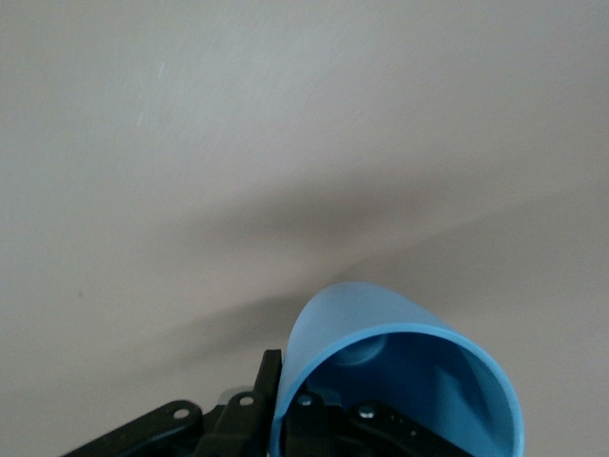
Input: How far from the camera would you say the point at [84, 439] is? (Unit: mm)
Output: 268mm
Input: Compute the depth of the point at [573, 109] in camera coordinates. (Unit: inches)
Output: 8.6in
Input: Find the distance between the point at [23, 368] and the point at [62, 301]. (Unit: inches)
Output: 2.4in
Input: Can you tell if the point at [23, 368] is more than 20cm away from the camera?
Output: yep
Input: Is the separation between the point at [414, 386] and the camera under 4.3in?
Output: nope
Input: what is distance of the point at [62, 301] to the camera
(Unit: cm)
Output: 23.7cm
